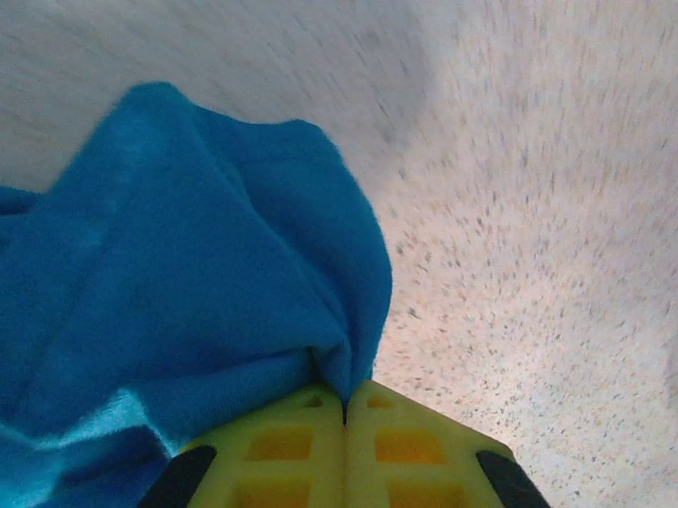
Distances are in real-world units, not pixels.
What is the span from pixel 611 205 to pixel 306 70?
195mm

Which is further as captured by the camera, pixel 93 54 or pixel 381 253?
pixel 93 54

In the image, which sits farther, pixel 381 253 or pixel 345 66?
pixel 345 66

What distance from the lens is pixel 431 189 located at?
20.0 centimetres

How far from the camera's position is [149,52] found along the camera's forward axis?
6.07 inches

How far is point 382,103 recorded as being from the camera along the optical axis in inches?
7.42

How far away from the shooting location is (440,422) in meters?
0.07

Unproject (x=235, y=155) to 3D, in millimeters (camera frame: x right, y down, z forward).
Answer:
(-33, -32, 132)

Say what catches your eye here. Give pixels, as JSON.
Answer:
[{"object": "blue fabric", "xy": [191, 265]}]

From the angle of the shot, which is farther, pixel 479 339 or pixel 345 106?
pixel 479 339

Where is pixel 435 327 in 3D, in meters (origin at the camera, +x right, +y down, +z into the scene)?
(0.049, 0.037, 0.207)

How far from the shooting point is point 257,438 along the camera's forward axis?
0.07 m

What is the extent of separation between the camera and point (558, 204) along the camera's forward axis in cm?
22.9

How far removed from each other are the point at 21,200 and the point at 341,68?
0.13m

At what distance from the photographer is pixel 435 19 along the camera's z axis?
7.65 inches

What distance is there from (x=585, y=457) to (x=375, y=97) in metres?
0.25

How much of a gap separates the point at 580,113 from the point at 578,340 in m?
0.13

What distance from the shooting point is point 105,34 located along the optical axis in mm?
149
